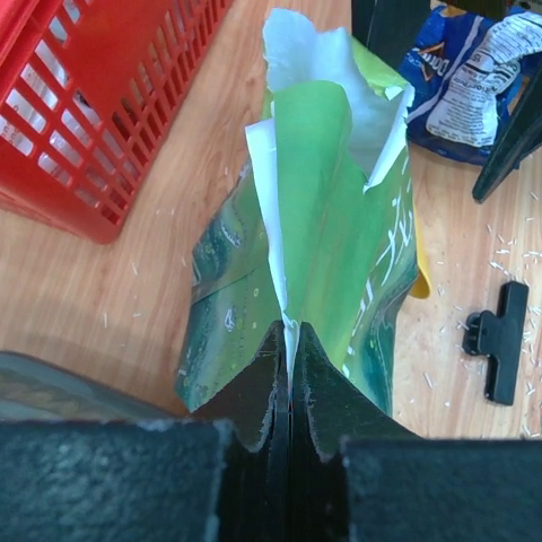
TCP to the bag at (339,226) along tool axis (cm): 3.3
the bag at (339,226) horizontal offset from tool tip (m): right 0.016
